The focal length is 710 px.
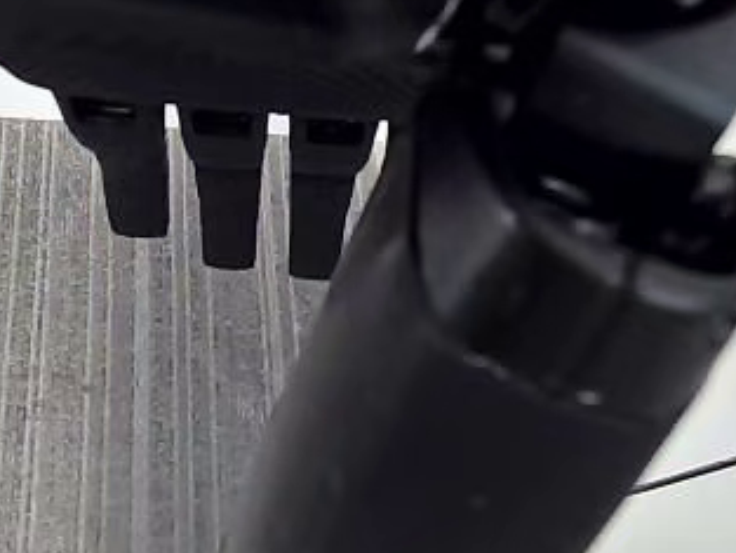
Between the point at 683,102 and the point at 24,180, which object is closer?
the point at 683,102

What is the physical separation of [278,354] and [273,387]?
33 mm

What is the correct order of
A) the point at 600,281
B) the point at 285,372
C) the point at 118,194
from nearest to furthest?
the point at 600,281
the point at 118,194
the point at 285,372

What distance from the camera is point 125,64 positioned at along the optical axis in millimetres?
70

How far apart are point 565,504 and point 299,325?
2.085 ft

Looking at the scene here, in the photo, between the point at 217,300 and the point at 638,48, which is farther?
the point at 217,300

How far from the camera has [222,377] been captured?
0.65 meters

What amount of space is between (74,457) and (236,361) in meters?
0.16

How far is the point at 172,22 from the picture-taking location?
2.36 inches

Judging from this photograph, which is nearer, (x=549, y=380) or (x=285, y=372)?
(x=549, y=380)

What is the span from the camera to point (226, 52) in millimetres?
66

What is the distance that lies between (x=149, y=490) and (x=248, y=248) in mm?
501

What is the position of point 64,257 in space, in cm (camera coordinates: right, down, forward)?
(-28.8, -1.8, 66.4)

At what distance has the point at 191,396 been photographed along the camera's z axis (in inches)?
25.02

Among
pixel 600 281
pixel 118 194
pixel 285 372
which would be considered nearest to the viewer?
pixel 600 281

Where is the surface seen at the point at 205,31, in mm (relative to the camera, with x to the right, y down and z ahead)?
(-14, -21, 61)

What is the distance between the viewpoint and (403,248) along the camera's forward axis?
0.185ft

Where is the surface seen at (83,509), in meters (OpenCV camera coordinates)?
(-0.234, 0.191, 0.574)

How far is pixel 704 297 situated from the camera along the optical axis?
54 millimetres

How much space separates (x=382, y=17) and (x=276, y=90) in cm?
2.0

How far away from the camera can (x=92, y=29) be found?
0.06m

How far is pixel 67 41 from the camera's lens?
0.213 feet
